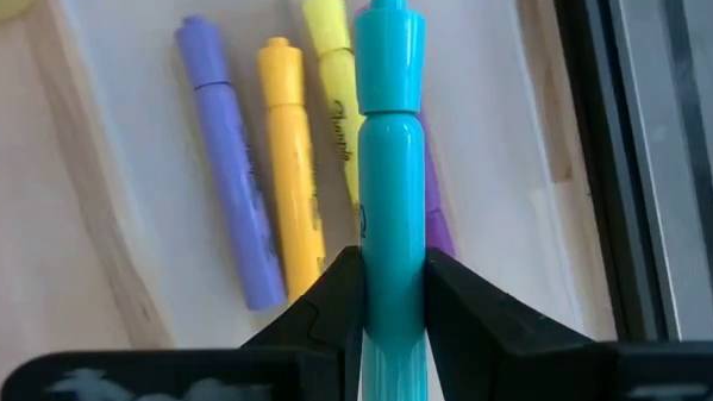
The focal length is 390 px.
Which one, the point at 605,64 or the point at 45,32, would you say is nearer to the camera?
the point at 45,32

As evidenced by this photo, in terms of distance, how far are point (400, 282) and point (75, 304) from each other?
0.155m

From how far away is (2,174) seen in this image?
16.1 centimetres

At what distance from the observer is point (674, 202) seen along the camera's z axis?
0.692 ft

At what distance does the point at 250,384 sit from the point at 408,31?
0.270 ft

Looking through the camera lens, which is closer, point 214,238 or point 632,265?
point 214,238

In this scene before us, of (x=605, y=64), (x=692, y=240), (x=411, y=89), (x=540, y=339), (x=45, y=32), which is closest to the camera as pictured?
(x=540, y=339)

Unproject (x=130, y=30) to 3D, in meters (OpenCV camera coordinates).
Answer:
(-0.097, -0.073, 0.167)

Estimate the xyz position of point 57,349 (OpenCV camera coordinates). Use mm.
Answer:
(-130, 65, 168)

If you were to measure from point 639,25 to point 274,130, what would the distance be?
0.645 feet

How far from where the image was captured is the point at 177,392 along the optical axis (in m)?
0.036

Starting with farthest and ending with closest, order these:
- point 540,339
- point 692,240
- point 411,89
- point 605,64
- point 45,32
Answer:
point 692,240, point 605,64, point 45,32, point 411,89, point 540,339

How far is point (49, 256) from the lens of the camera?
6.51 inches

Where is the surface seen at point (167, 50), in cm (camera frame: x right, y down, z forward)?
(-8.2, -6.5, 17.0)

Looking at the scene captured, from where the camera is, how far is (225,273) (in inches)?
7.05

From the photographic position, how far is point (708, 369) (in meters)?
0.035

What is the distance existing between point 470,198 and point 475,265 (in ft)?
0.116

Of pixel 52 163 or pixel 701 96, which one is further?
pixel 701 96

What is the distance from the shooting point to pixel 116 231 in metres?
0.170

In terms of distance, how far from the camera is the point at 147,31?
16.8 centimetres

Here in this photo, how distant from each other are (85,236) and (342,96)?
0.126 meters

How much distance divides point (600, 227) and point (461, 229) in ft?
0.272

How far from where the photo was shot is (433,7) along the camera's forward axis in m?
0.187
